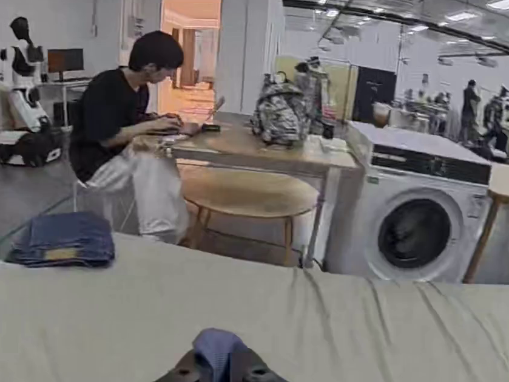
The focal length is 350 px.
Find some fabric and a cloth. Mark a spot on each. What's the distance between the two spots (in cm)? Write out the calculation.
Fabric: pixel (162, 212), depth ≈ 151.1 cm
Cloth: pixel (110, 105), depth ≈ 149.0 cm
Offset across the image ≈ 54.2 cm
Depth offset = 151.1 - 149.0 = 2.1 cm
Total distance = √(offset across the image² + depth offset²) = √(54.2² + 2.1²) = 54.2 cm
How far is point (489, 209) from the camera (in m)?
1.287
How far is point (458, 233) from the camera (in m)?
1.285
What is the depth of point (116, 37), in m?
5.339
